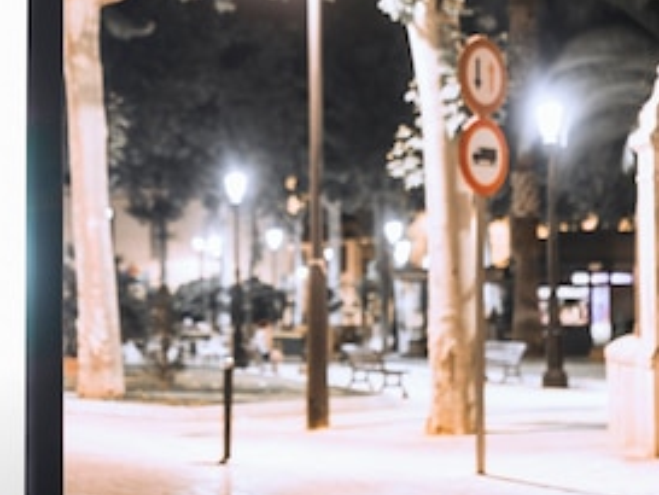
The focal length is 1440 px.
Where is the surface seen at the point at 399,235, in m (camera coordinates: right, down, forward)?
(2.05, -0.37, 43.11)

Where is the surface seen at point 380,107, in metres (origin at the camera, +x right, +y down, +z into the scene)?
(1.43, -3.98, 41.19)

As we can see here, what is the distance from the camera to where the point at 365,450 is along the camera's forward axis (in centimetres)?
1463

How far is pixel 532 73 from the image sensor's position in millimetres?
33401

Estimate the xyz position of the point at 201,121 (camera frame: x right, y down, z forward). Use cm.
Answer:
(-373, -366, 4191)

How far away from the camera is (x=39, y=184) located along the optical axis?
3.45m

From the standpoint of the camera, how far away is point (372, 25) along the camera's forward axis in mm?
40692

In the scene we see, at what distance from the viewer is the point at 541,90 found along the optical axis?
29.1 m

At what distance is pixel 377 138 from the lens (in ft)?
136

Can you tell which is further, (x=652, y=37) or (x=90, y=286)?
(x=652, y=37)

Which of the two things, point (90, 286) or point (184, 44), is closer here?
point (90, 286)

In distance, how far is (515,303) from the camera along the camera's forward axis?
36141 millimetres

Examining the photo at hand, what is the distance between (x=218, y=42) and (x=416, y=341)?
990 centimetres

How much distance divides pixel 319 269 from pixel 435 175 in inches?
77.3

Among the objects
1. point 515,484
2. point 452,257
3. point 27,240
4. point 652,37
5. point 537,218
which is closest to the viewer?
point 27,240

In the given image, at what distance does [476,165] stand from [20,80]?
28.1ft

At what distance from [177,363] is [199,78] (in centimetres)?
1513

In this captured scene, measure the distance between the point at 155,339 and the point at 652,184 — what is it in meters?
14.4

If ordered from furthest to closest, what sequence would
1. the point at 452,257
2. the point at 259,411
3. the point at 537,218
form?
the point at 537,218 > the point at 259,411 > the point at 452,257

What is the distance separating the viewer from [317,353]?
1675cm

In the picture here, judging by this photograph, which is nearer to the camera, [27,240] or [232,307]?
[27,240]

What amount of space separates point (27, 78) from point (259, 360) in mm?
28240

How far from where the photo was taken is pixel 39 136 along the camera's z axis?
3456 mm
